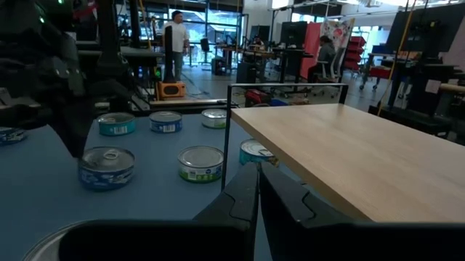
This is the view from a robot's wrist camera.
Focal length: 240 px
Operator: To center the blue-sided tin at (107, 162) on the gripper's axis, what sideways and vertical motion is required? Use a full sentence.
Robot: The sideways and vertical offset from the gripper's axis to the blue-sided tin at (107, 162) is 22.1 cm left and 12.7 cm down.
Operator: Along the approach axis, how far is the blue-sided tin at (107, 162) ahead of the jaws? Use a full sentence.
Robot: Ignoring sideways offset, the blue-sided tin at (107, 162) is ahead of the fingertips along the approach axis by 25.0 cm.
